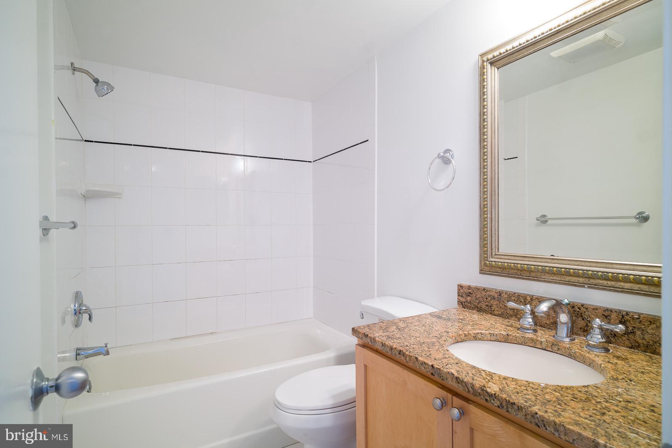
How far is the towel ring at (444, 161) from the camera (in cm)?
150.3
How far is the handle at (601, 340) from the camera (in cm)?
94.0
